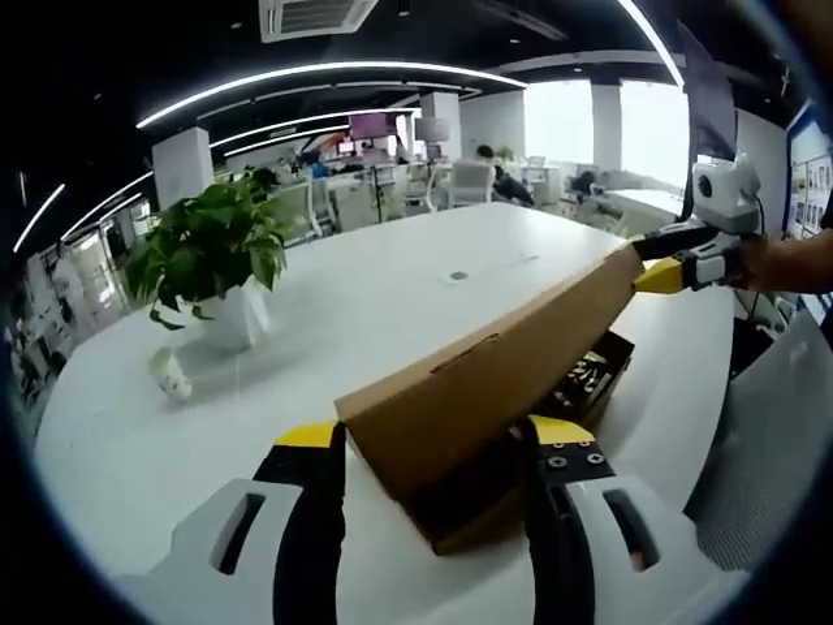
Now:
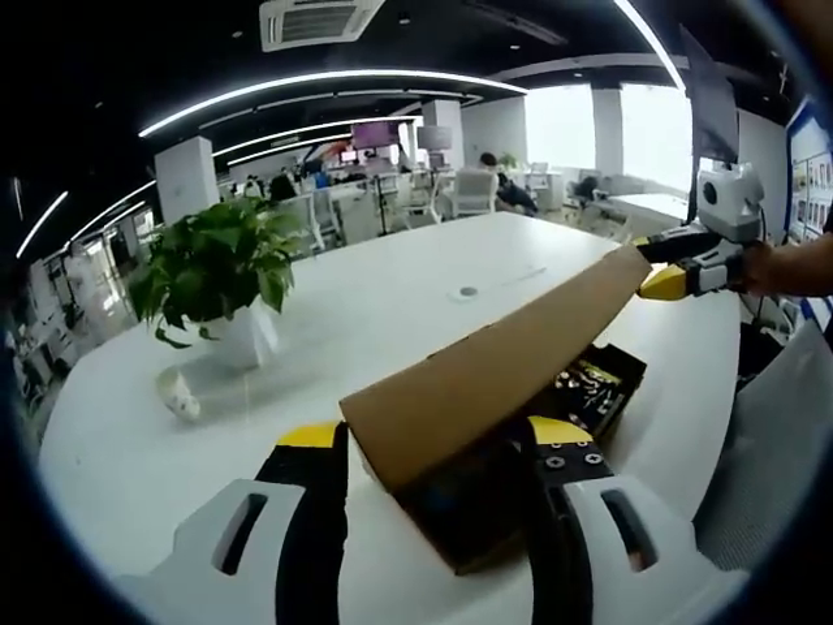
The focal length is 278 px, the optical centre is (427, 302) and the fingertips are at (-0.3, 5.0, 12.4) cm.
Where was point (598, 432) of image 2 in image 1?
[583, 409]
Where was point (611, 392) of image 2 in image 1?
[596, 371]
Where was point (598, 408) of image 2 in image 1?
[584, 386]
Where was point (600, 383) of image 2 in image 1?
[586, 361]
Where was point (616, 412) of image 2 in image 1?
[602, 390]
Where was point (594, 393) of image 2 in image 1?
[580, 372]
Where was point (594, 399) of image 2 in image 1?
[580, 377]
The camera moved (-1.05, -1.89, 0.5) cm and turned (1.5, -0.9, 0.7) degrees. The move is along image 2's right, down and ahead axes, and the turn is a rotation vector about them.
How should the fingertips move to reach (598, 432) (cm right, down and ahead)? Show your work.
Same point in image 1: (583, 409)
Lens distortion: too large to triangulate
Estimated depth ~ 20.2 cm
Right of the camera ~ 15.9 cm
Down from the camera ~ 12.2 cm
Offset = (right, down, depth) - fingertips = (15.9, 12.2, 20.2) - (-0.3, 5.0, 12.4) = (16.2, 7.2, 7.8) cm
Would closing now pinch that exact spot? no
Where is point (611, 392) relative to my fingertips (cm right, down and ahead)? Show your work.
Same point in image 1: (596, 371)
Lens distortion: too large to triangulate
Estimated depth ~ 24.2 cm
Right of the camera ~ 19.9 cm
Down from the camera ~ 9.8 cm
Offset = (right, down, depth) - fingertips = (19.9, 9.8, 24.2) - (-0.3, 5.0, 12.4) = (20.2, 4.8, 11.8) cm
Would closing now pinch that exact spot? no
